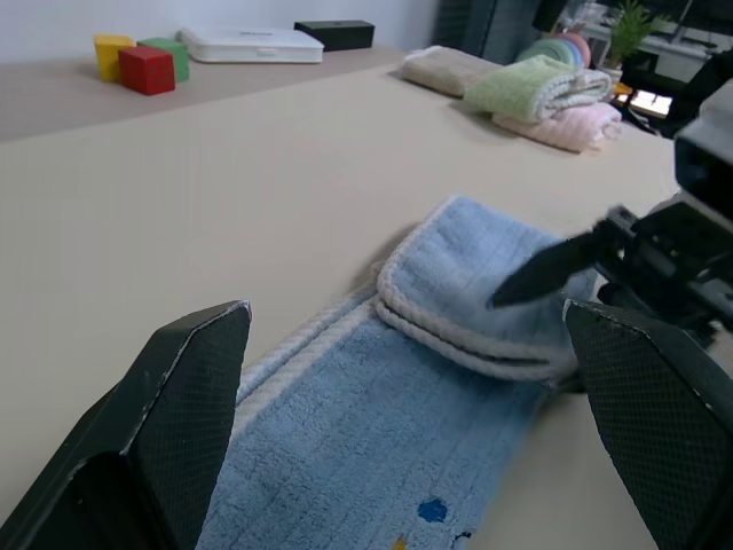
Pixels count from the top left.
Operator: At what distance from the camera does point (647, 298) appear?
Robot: about 8.2 inches
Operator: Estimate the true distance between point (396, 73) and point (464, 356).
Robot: about 24.3 inches
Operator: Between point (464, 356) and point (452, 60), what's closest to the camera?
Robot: point (464, 356)
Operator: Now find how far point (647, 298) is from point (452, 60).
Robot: about 24.2 inches
